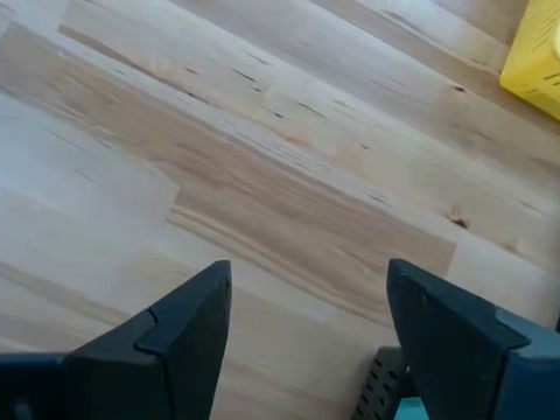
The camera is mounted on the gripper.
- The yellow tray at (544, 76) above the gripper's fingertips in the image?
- Yes.
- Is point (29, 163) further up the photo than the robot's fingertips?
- Yes.
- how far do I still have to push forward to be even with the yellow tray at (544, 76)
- About 14 cm, forward only.
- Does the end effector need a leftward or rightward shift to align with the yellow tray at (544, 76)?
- Right.
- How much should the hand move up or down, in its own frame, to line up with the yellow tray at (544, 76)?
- Roughly 5 cm up.
